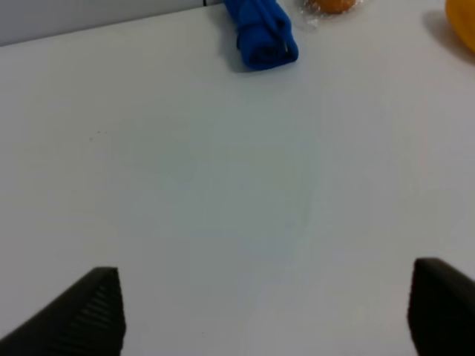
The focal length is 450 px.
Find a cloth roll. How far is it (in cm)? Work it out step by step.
Pixel: (260, 34)
Endpoints: (237, 37), (290, 22)
Apparent size = √((290 - 237)² + (37 - 22)²) = 55 px
Real size ≈ 5.1 cm
Distance from the camera = focal length × real size / apparent size = 450 × 5.1 / 55 = 41.7 cm
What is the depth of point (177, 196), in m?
0.352
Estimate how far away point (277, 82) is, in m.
0.424
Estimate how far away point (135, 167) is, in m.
0.372
